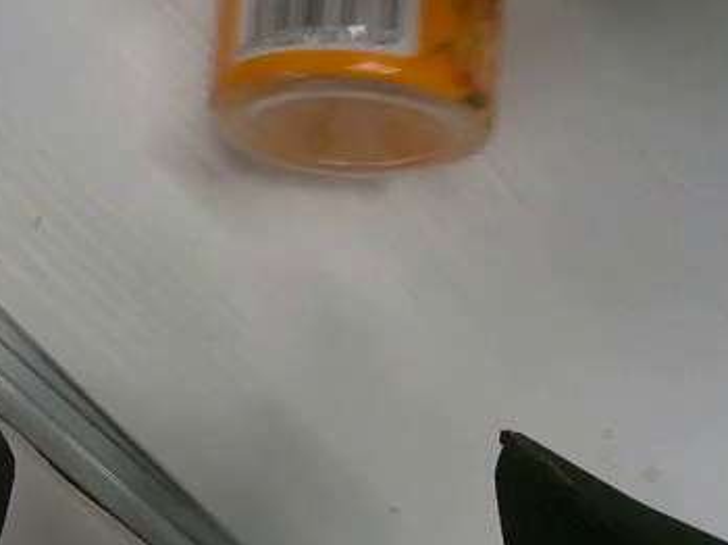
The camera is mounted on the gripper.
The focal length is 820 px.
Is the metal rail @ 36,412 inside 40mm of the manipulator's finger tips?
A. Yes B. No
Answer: B
